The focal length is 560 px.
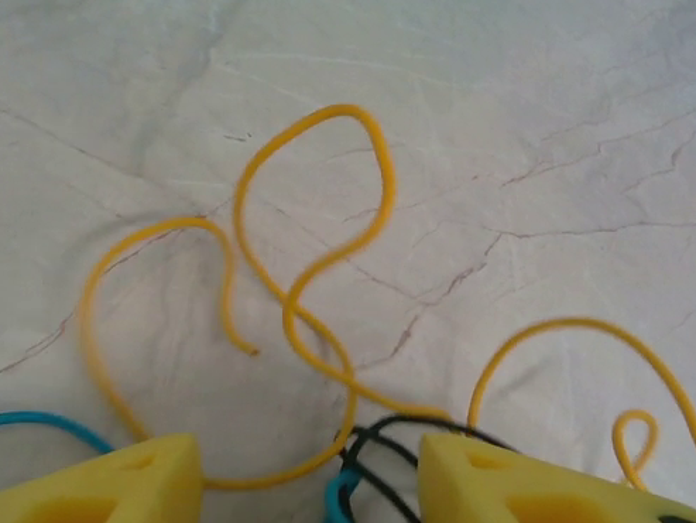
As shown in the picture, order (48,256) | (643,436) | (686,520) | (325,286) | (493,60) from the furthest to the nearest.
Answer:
(493,60) > (643,436) > (325,286) > (48,256) > (686,520)

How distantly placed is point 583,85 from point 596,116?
1.3 cm

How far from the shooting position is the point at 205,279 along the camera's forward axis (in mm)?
114

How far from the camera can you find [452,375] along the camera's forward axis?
0.430 feet

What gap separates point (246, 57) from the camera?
0.460 feet

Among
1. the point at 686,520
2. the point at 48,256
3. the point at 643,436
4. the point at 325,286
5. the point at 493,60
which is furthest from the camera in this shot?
the point at 493,60

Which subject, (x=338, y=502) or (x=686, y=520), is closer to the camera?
(x=686, y=520)

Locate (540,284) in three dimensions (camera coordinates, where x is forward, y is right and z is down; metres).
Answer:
(0.154, 0.052, 0.006)

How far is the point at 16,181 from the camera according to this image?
4.12 inches

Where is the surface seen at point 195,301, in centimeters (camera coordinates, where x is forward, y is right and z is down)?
(11.1, -3.1, 0.8)

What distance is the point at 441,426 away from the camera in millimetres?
124

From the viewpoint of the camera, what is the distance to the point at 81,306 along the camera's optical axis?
0.333ft

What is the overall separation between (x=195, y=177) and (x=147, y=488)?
0.071 m

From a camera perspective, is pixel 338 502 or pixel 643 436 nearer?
pixel 338 502

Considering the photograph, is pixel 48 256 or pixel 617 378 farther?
pixel 617 378

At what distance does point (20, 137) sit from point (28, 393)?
5.2 centimetres

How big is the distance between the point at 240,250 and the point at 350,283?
27 millimetres

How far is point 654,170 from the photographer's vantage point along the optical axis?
0.644 ft

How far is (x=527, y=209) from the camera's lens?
163mm

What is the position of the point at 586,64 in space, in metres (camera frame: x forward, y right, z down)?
(0.204, 0.085, -0.071)

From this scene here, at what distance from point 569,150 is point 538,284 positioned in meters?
0.053

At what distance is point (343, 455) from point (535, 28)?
0.163 metres

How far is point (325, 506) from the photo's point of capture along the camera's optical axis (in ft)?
0.354
